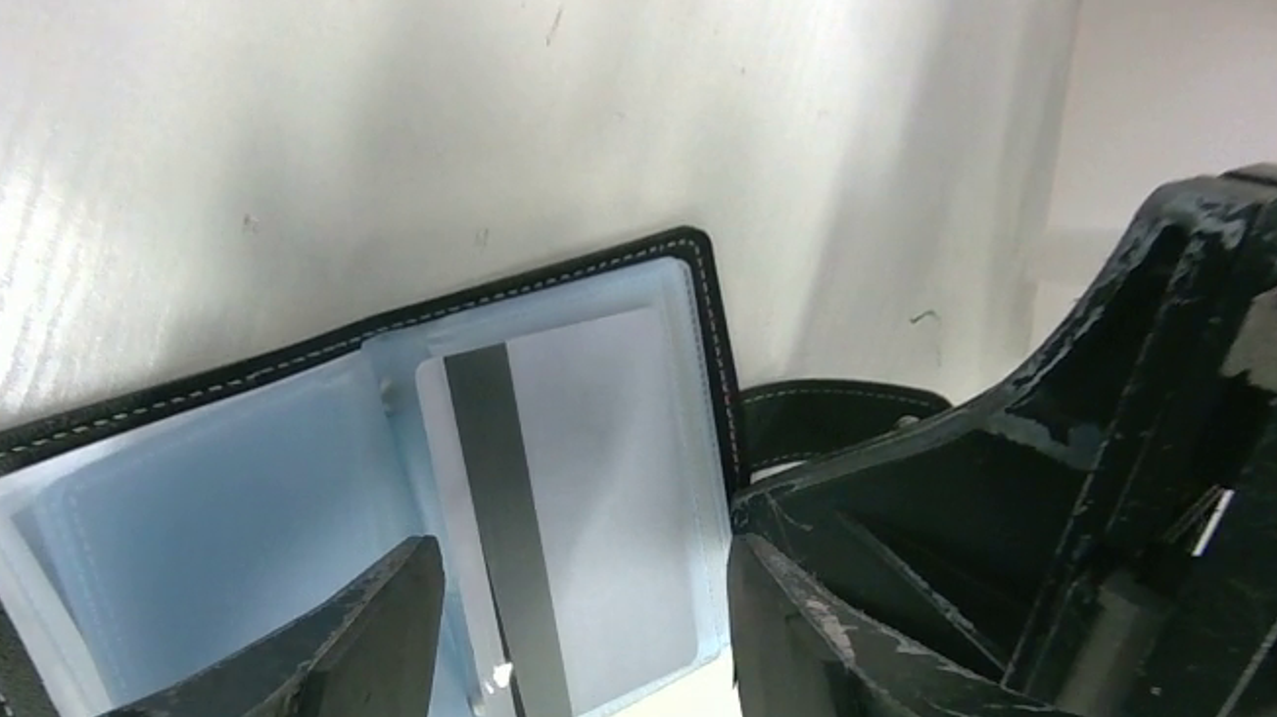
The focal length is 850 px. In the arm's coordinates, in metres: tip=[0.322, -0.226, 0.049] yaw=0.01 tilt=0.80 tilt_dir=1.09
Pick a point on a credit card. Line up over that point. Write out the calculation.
Credit card: pixel (596, 428)
Where the gripper would land: (528, 519)
Gap right in the picture ≈ 0.015 m
Gap up in the picture ≈ 0.018 m
Picture right, in the arm's axes = (cos(yaw), sin(yaw)) = (cos(0.01), sin(0.01)) = (1.000, 0.010)
Picture up, in the arm's axes = (-sin(yaw), cos(yaw)) = (-0.010, 1.000)
Move = gap right × picture right + gap up × picture up = 0.015 × (1.000, 0.010) + 0.018 × (-0.010, 1.000) = (0.015, 0.018) m
Target = tip + move = (0.322, -0.226) + (0.015, 0.018) = (0.337, -0.208) m
Distance to move = √(0.015² + 0.018²) = 0.023 m
Already lined up (within 0.02 m)? 0.023 ≥ 0.02, so no
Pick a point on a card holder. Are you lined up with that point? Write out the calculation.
Card holder: pixel (143, 408)
Where the gripper would land: (528, 519)
Gap right in the picture ≈ -0.068 m
Gap up in the picture ≈ 0.027 m
Picture right, in the arm's axes = (cos(yaw), sin(yaw)) = (cos(0.01), sin(0.01)) = (1.000, 0.010)
Picture up, in the arm's axes = (-sin(yaw), cos(yaw)) = (-0.010, 1.000)
Move = gap right × picture right + gap up × picture up = -0.068 × (1.000, 0.010) + 0.027 × (-0.010, 1.000) = (-0.068, 0.026) m
Target = tip + move = (0.322, -0.226) + (-0.068, 0.026) = (0.254, -0.200) m
Distance to move = √((-0.068)² + 0.026²) = 0.073 m
Lined up (within 0.02 m)? 0.073 ≥ 0.02, so no
